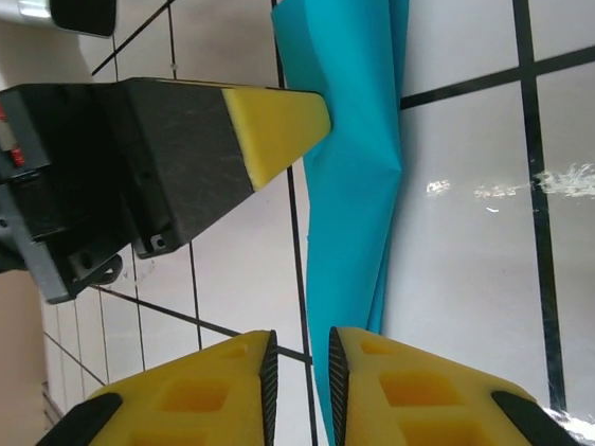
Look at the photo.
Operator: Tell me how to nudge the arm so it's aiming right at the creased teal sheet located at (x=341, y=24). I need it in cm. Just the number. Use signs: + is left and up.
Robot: -1.2, +6.2
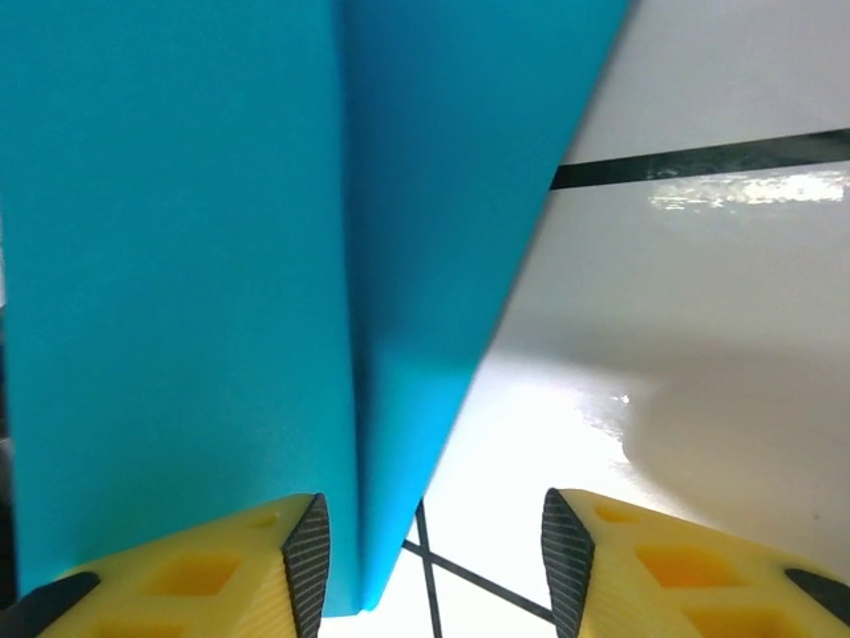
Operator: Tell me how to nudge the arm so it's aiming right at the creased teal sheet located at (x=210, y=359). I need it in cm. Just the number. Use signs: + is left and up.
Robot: +4.1, +2.5
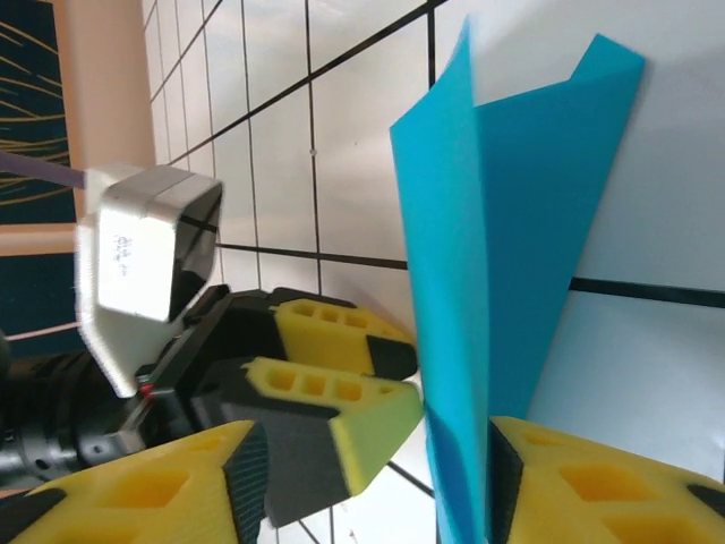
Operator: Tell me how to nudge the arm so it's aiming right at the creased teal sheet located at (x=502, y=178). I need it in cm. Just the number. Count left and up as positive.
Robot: -4.2, +3.7
